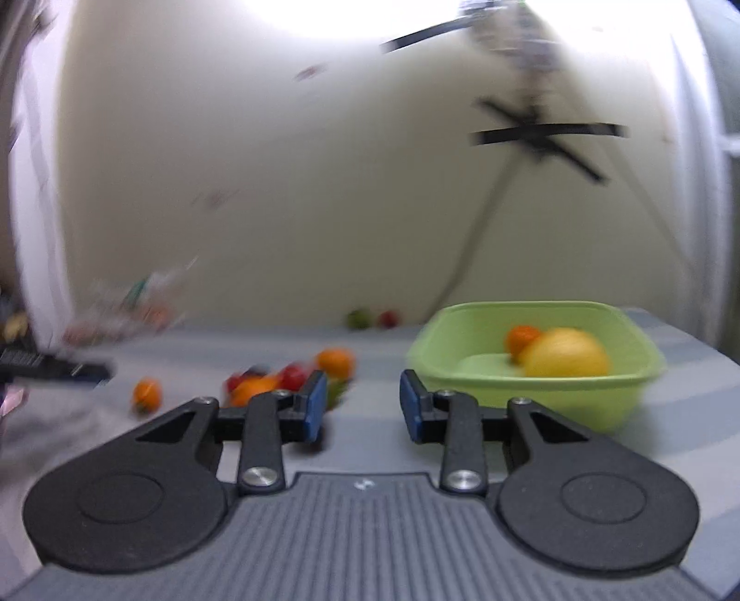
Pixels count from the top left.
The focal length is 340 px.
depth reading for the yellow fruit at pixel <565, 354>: 0.192 meters.
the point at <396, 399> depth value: 0.294 meters.
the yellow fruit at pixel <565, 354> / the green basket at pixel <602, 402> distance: 0.041 meters.
